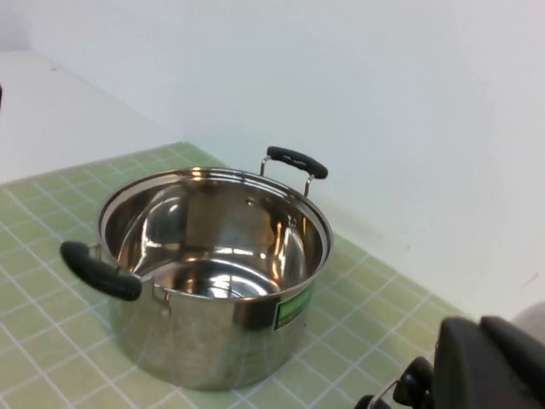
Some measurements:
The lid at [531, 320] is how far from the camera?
Approx. 0.620 metres
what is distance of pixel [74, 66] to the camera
Approx. 1.198 metres
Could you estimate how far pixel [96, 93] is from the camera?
Approx. 1.133 metres
